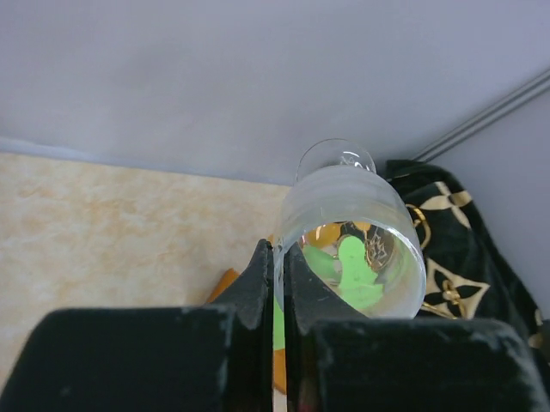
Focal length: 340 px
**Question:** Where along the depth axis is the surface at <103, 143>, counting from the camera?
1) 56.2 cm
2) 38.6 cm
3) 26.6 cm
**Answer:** 1

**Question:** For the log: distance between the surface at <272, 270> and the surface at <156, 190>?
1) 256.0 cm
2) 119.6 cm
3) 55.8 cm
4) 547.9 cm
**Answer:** 3

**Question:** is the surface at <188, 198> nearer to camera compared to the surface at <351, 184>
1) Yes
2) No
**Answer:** 2

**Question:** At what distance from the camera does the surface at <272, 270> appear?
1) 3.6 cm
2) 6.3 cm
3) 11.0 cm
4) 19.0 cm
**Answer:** 3

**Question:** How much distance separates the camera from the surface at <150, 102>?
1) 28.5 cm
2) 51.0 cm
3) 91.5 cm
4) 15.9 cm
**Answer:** 2

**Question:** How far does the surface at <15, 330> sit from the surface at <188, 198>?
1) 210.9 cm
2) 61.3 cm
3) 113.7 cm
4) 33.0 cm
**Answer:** 4

